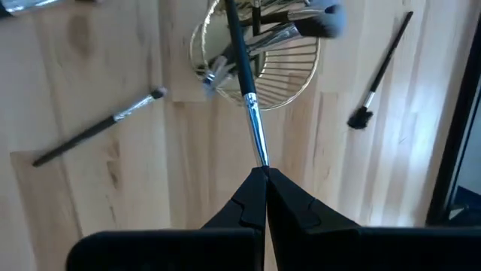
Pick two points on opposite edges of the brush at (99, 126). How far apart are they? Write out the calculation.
Actual size ≈ 14.1 cm
Edges: (32, 165), (165, 89)
Size in the image = √((165 - 32)² + (165 - 89)²) = 153 px
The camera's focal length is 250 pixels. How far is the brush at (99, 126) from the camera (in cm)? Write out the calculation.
Distance from the camera = focal length · actual size / size in the image = 250 · 14.1 / 153 = 23.0 cm
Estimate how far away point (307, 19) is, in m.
0.146
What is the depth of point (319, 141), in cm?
30.7
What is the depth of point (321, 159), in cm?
31.5
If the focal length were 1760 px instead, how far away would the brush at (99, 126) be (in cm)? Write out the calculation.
Distance from the camera = focal length · actual size / size in the image = 1760 · 14.1 / 153 = 162.2 cm
